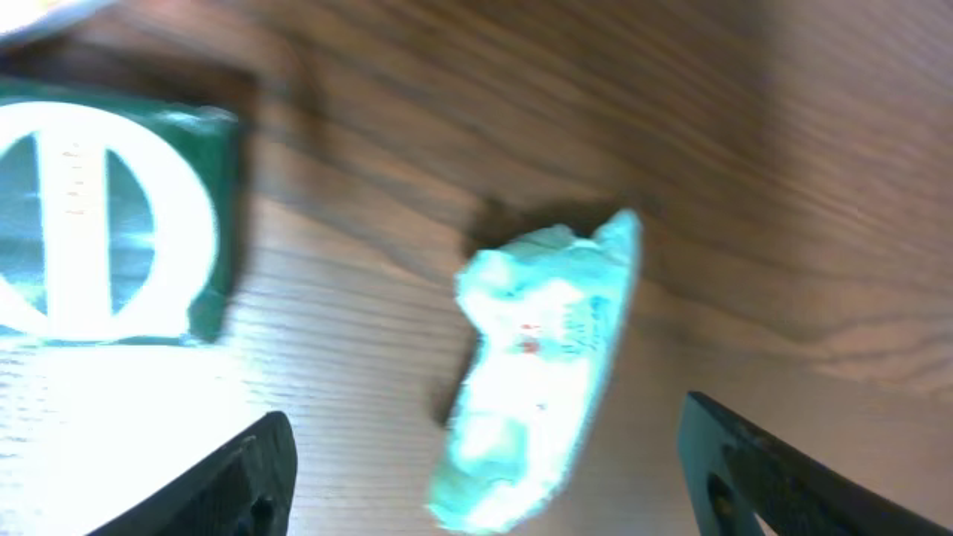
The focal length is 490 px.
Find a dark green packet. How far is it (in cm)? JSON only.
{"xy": [121, 164], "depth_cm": 11.1}
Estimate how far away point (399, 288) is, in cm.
17.1
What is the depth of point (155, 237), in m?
0.12
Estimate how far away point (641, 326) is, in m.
0.22
